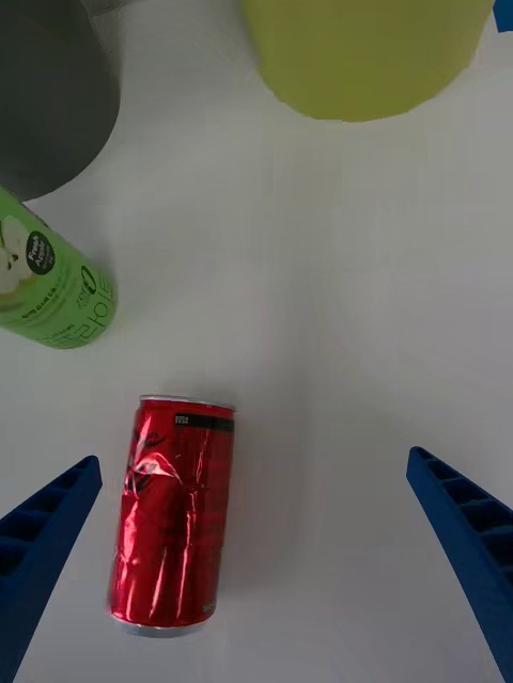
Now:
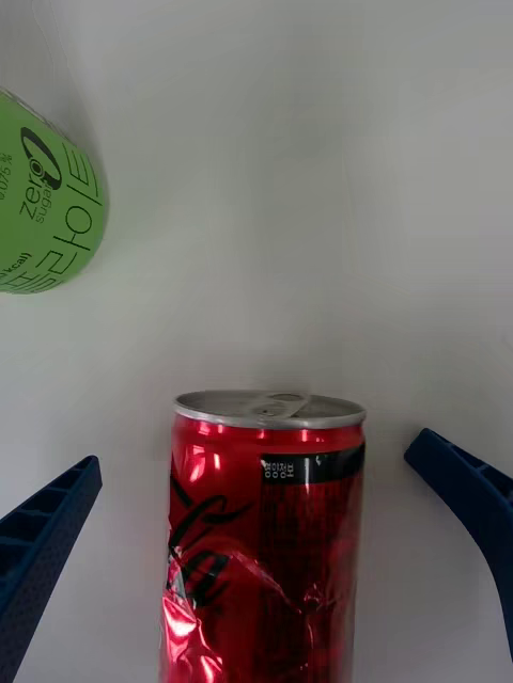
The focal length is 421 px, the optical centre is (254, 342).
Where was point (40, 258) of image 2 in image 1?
[77, 328]
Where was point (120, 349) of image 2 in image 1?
[114, 383]
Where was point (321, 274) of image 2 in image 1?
[228, 344]
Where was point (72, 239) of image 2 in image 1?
[95, 319]
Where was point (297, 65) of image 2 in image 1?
[224, 239]
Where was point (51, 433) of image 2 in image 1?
[65, 434]
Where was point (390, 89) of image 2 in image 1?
[268, 253]
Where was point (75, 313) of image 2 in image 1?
[90, 362]
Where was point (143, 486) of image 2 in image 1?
[118, 465]
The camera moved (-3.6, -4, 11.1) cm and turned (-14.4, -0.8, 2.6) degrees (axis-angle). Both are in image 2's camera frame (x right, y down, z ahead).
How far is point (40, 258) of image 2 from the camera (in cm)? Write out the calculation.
Same point in image 1: (77, 328)
Lens distortion: small
With the camera's turn undone = (77, 328) rotated by (14.4, 0.8, -2.6) degrees = (74, 228)
Disparity in x = 74 − 40 = 34 px
Pixels from centre = 74 − 254 = -180 px
Depth = (focal length × move right − pixels from centre × move ahead) / disparity = (421 × (-3.6) − (-180) × 11.1) / 34 = (-1515.6 − (-1998)) / 34 = 482.4 / 34 = 14.2 cm
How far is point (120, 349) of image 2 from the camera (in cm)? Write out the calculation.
Same point in image 1: (114, 383)
Lens distortion: small
With the camera's turn undone = (114, 383) rotated by (14.4, 0.8, -2.6) degrees = (119, 283)
Disparity in y = 283 − 349 = -66 px
Pixels from centre = 283 − 342 = -59 px
Depth = (focal length × move down − pixels from centre × move ahead) / disparity = (421 × (-4) − (-59) × 11.1) / (-66) = (-1684 − (-654.9)) / (-66) = -1029.1 / (-66) = 15.6 cm
